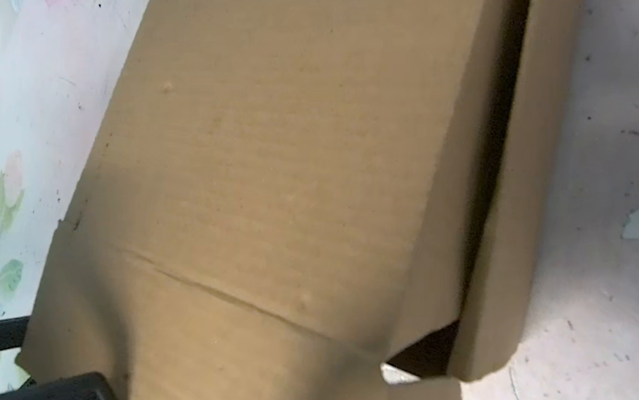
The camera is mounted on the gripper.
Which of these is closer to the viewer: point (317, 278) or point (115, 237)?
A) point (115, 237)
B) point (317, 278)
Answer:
B
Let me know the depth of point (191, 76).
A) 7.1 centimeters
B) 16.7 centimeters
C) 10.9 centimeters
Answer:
B
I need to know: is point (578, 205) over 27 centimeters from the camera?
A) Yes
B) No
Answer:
B
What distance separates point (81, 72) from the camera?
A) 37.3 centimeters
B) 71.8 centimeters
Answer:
A
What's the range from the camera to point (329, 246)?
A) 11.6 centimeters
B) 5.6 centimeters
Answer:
A
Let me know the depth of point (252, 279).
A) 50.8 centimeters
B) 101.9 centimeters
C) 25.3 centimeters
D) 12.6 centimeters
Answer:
D
